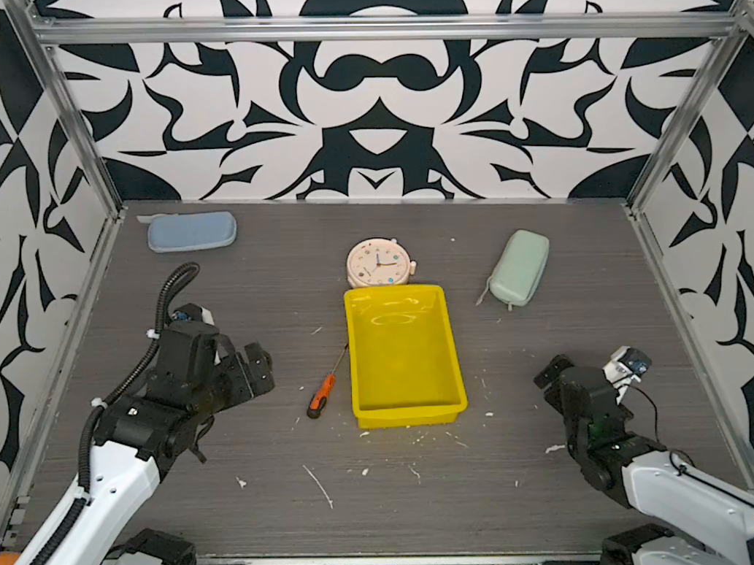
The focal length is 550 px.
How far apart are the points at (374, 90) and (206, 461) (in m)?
0.730
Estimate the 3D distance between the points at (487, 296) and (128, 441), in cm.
71.6
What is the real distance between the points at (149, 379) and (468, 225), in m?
0.826
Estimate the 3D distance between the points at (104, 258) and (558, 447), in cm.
97.1
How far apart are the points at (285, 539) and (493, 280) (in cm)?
58.2
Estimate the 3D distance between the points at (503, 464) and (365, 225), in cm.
58.2
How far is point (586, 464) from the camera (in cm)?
67.3
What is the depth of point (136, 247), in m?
1.178
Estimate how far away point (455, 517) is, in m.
0.822
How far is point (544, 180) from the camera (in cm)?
123.8
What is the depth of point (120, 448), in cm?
52.9
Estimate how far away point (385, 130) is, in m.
1.149
